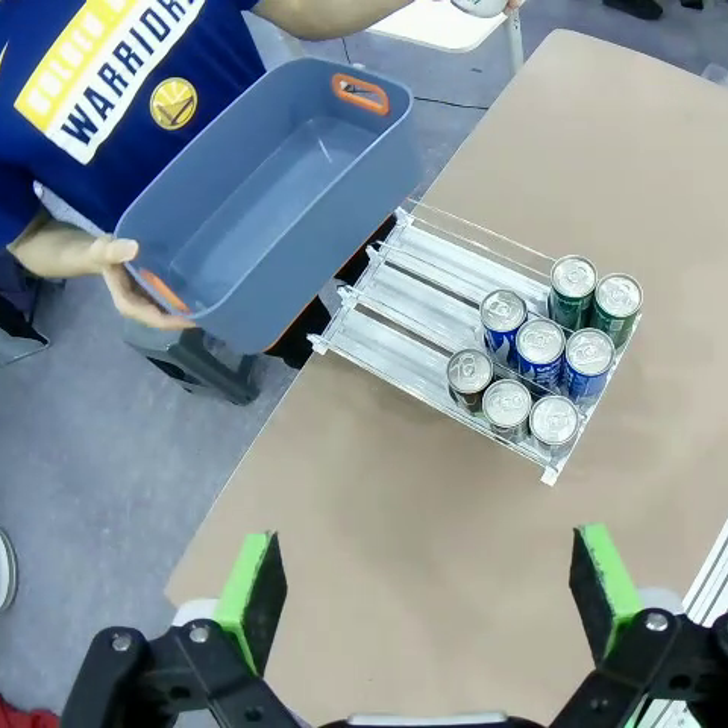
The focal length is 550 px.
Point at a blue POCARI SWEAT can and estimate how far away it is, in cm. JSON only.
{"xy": [589, 352], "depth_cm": 54.6}
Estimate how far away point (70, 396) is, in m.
1.915
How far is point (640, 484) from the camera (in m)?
0.629
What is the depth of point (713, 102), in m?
0.772
